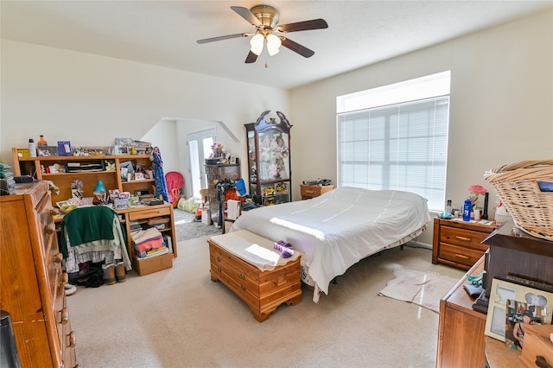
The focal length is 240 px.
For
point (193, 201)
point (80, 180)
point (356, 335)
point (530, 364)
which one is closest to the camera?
point (530, 364)

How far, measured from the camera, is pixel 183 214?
612cm

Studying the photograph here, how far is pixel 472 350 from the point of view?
96cm

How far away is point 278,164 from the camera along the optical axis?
16.1ft

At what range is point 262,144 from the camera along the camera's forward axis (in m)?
4.61

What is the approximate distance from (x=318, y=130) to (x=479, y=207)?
9.29 ft

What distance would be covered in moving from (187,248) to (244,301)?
73.1 inches

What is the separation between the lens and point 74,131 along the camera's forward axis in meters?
3.14

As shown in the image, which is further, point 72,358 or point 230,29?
point 230,29

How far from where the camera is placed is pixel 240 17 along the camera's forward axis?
2396 millimetres

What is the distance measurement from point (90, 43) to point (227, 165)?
2518 mm

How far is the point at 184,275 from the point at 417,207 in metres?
3.11

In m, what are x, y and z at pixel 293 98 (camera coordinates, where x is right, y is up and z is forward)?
(0.36, 1.84, 5.27)

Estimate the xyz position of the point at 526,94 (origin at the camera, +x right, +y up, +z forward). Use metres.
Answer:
(2.73, 0.98, 2.66)

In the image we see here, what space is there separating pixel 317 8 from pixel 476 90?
7.38 ft

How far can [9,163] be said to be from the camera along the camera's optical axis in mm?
2760

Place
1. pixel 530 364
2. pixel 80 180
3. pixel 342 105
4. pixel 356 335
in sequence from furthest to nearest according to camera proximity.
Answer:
pixel 342 105, pixel 80 180, pixel 356 335, pixel 530 364

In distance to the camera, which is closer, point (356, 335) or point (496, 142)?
point (356, 335)

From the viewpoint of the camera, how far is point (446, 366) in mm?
1040

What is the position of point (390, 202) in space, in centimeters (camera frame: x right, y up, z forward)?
(157, -26, 338)

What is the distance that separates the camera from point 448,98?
323cm

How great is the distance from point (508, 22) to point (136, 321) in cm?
488

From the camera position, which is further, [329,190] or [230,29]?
[329,190]
